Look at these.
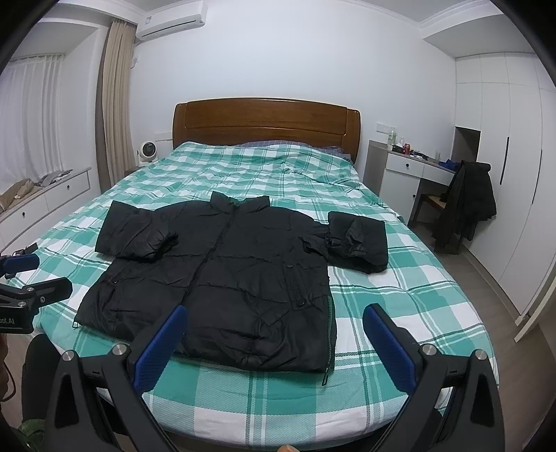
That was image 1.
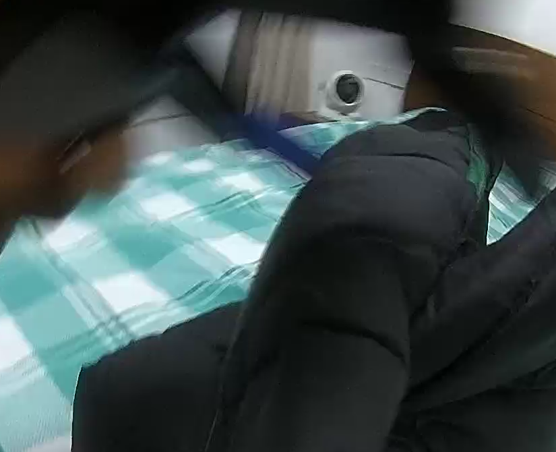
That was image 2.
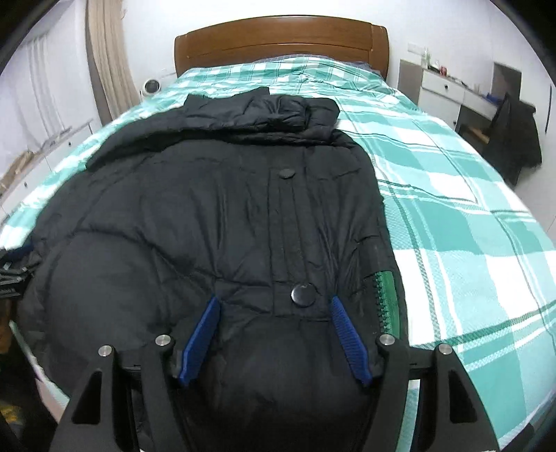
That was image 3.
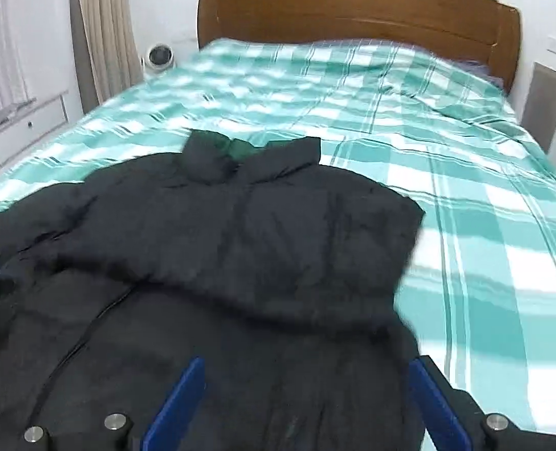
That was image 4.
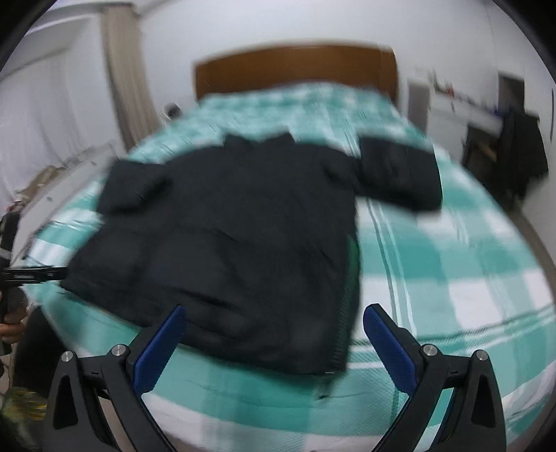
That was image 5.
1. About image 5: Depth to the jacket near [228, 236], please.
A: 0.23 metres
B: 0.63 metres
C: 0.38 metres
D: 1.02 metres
A
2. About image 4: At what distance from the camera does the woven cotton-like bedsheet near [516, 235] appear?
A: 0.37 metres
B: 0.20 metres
A
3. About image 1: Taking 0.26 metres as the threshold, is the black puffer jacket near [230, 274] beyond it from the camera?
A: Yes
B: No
A
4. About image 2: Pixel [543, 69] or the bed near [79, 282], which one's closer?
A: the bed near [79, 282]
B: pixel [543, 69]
A
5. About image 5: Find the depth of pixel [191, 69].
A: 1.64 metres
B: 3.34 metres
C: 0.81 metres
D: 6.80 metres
A
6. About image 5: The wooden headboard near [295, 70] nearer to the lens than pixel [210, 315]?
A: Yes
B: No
B
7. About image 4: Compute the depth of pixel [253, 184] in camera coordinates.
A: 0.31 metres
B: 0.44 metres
B
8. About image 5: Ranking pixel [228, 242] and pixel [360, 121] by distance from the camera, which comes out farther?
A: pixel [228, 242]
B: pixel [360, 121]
B
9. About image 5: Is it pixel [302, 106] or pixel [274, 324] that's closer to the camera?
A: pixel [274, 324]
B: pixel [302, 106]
A
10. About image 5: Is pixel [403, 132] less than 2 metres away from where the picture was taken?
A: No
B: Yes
B
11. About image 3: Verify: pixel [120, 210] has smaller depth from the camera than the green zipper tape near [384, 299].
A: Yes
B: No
B
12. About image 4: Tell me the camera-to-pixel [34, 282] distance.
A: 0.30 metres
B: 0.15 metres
A
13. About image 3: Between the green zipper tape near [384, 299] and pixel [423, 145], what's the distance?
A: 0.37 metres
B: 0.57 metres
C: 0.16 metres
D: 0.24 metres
A
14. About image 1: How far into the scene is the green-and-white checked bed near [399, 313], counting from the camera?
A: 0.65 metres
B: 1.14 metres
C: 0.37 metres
C
